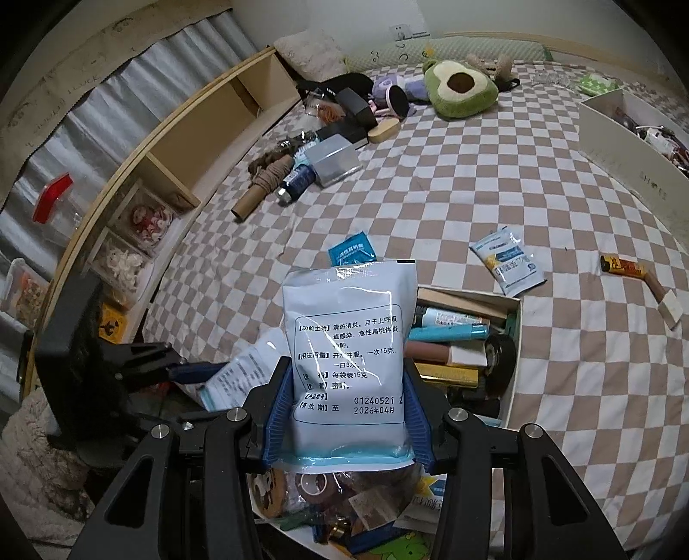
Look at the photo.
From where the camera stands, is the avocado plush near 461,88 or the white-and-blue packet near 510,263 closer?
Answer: white-and-blue packet
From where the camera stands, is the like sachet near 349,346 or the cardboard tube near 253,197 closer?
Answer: like sachet
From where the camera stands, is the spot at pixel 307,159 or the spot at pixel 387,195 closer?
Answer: spot at pixel 387,195
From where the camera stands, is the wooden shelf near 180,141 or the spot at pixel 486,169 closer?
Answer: spot at pixel 486,169
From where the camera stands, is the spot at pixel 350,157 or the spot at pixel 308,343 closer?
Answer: spot at pixel 308,343
